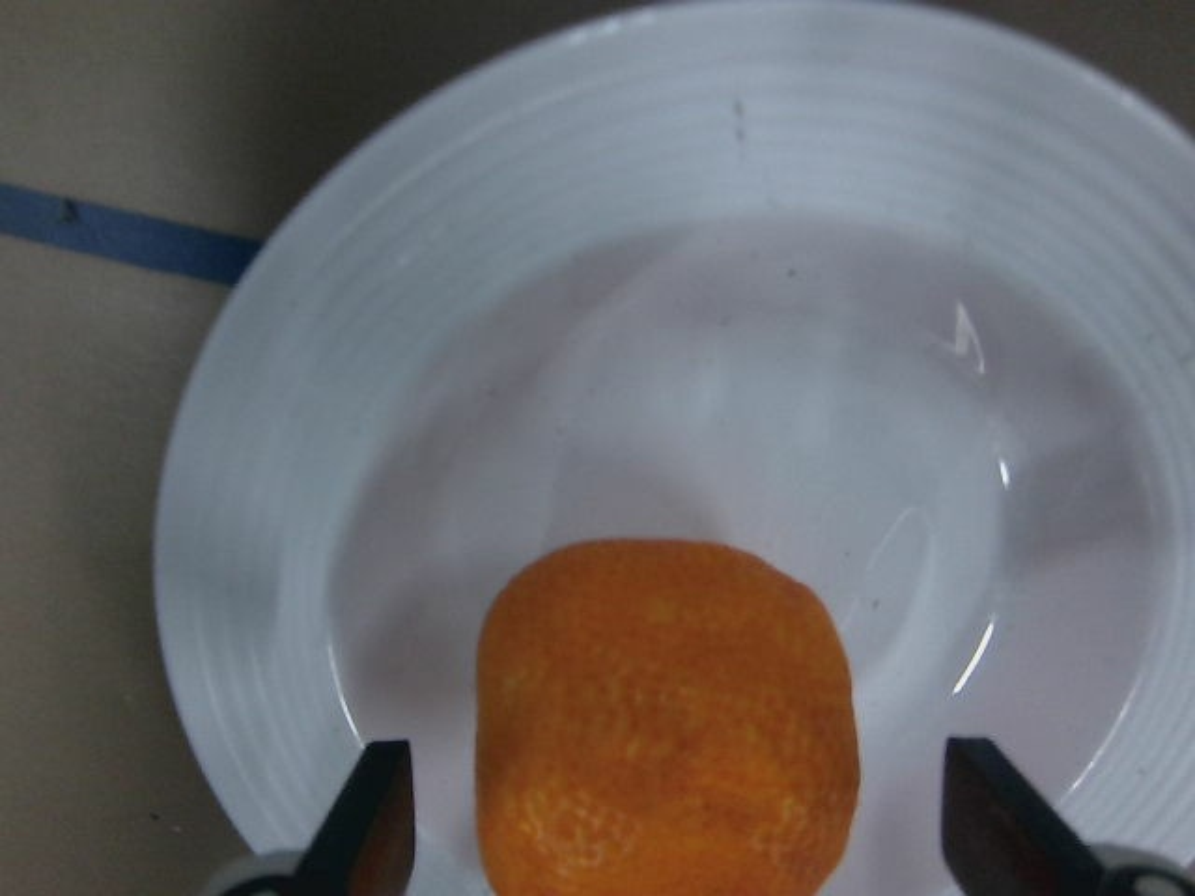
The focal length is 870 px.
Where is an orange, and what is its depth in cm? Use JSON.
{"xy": [669, 751], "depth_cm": 14.1}
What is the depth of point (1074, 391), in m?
0.166
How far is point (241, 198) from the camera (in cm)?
15.8
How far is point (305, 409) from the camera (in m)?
0.155
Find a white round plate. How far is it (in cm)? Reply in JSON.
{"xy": [815, 288], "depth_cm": 16.1}
